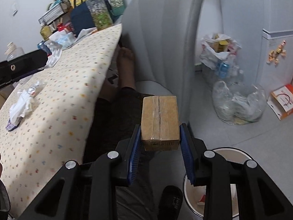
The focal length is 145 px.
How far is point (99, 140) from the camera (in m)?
0.35
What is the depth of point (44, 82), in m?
0.36
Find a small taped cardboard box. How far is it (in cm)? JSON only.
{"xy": [160, 122], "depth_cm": 11.6}
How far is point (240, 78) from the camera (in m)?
0.94
